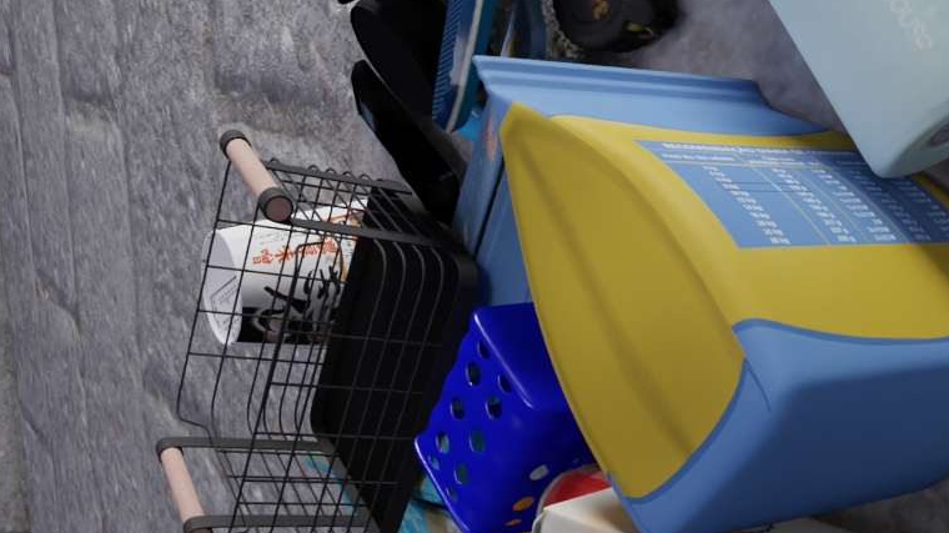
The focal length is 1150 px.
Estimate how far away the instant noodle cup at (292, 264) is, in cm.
87.3
